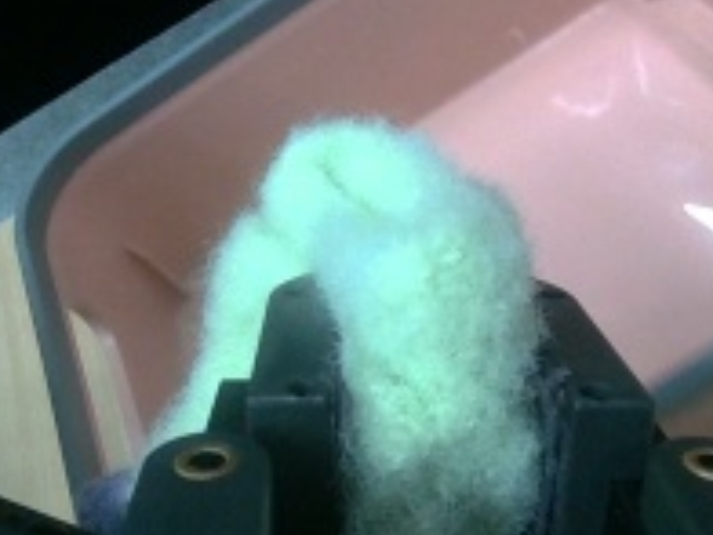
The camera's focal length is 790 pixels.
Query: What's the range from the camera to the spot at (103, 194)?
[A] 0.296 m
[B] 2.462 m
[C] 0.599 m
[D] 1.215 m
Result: A
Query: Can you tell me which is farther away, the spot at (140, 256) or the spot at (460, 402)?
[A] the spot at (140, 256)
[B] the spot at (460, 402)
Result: A
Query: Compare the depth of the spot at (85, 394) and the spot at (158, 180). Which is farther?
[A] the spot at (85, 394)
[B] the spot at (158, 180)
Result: B
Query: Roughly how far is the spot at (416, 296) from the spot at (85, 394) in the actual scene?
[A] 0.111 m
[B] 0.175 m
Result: B
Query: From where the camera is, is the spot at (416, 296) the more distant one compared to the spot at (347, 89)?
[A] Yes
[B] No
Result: B
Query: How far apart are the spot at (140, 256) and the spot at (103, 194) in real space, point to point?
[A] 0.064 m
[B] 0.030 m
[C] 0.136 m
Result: B
